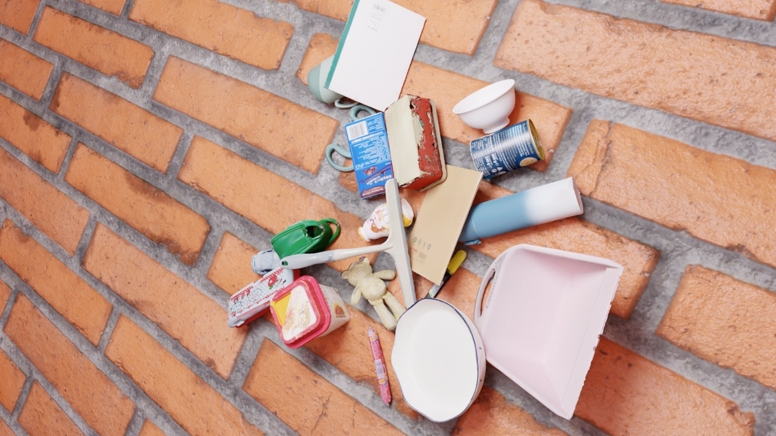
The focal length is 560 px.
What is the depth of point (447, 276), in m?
1.02
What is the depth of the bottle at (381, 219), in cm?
107.2
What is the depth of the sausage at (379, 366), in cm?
105.8
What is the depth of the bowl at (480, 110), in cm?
99.4
